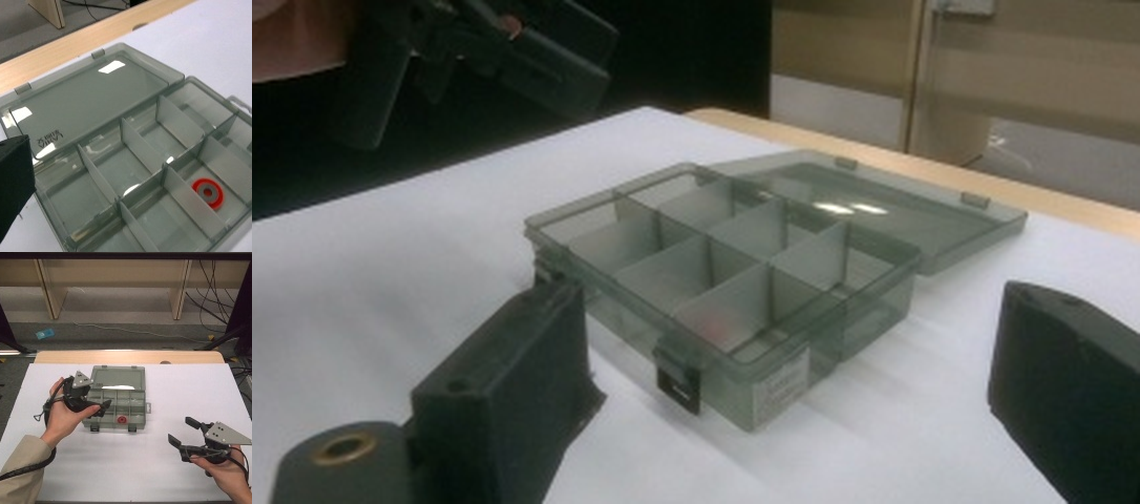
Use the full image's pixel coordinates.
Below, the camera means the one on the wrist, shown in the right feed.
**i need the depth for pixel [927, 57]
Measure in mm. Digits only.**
1689

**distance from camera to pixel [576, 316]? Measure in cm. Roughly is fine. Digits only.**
9

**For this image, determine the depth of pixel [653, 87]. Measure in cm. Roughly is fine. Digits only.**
125

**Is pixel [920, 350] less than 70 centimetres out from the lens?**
yes

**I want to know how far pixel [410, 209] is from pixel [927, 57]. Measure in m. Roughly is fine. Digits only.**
1.61

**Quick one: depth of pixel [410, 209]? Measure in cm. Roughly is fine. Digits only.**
47

